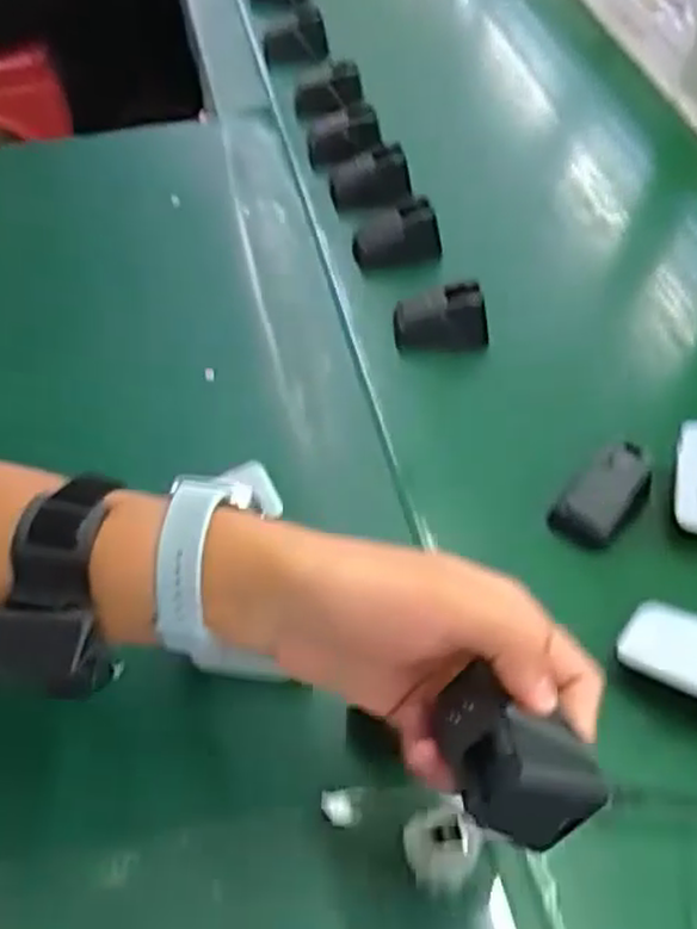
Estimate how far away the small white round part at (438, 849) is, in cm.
39.4
